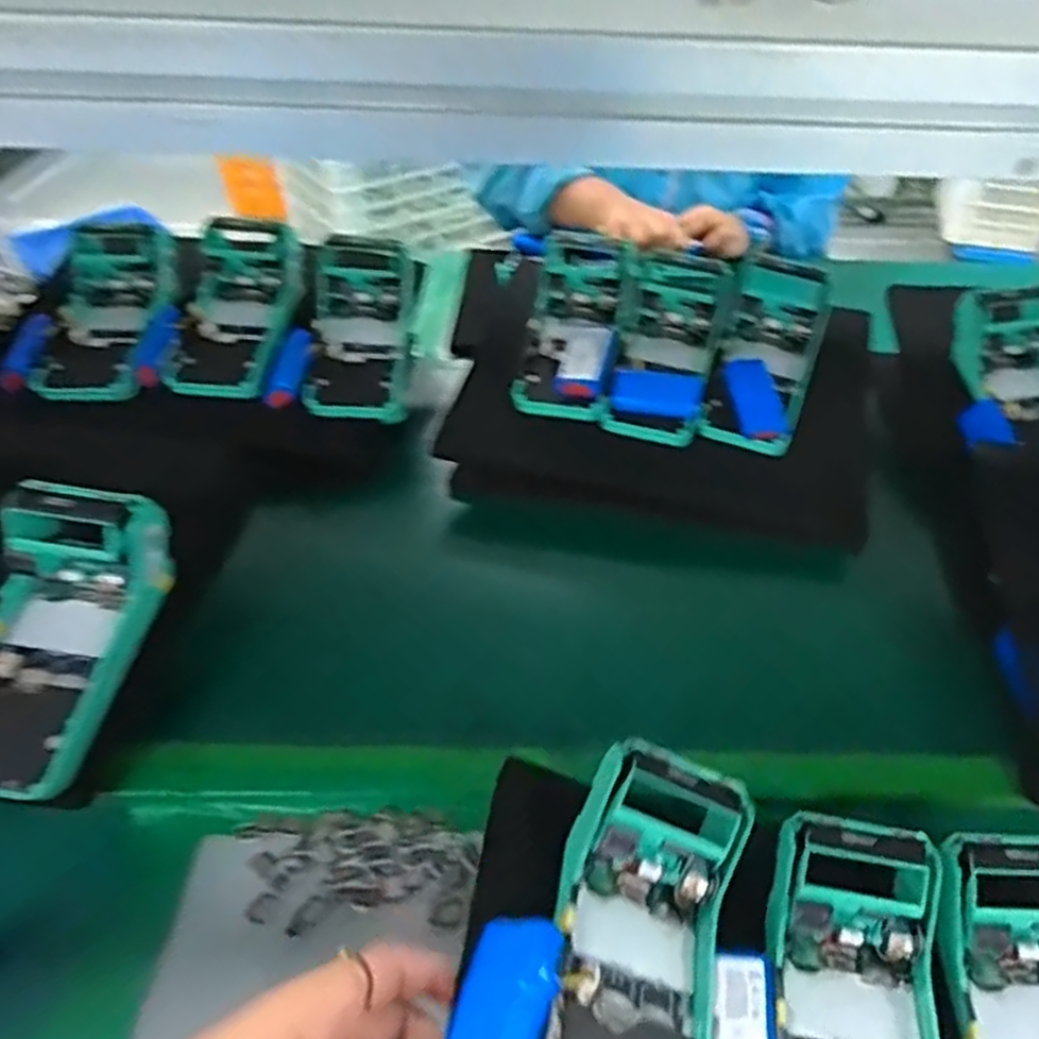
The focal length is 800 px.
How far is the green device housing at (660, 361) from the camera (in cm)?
66.4
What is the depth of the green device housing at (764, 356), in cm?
67.6
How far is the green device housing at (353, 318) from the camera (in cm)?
70.7
